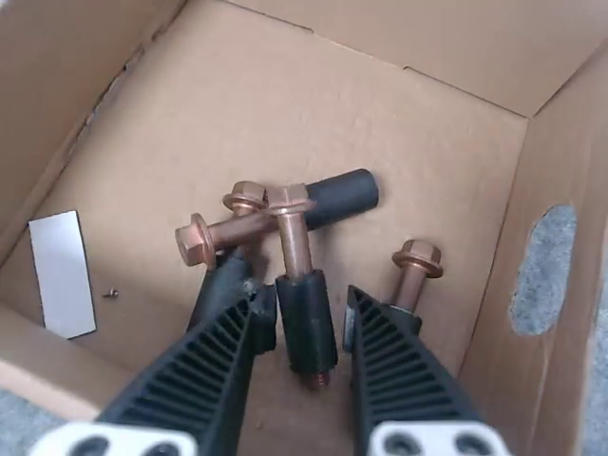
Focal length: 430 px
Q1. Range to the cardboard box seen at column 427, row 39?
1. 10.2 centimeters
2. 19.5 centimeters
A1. 2

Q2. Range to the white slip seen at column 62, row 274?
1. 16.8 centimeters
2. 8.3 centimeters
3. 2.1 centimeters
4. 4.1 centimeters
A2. 1

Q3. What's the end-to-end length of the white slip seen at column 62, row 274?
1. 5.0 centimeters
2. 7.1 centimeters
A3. 1

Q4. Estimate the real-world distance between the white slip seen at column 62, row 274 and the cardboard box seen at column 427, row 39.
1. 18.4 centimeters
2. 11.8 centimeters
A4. 1

